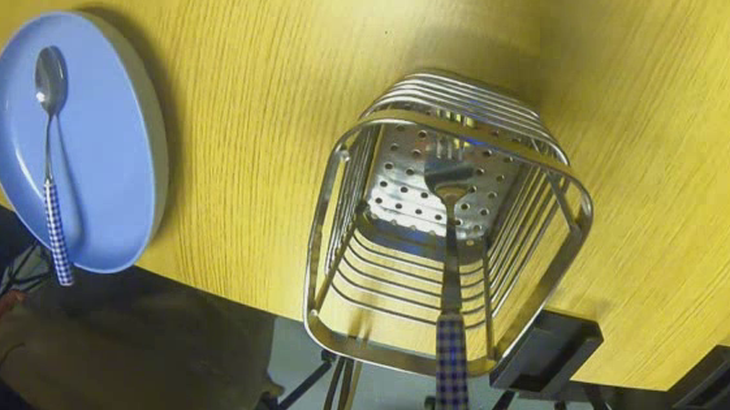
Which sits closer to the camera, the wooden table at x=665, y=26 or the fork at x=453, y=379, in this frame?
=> fork
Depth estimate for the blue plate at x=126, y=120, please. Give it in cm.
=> 23.7
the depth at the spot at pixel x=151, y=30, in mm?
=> 212
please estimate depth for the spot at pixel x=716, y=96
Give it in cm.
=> 15.9
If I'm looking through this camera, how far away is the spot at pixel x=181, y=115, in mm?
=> 236
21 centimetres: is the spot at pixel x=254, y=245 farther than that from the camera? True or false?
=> true
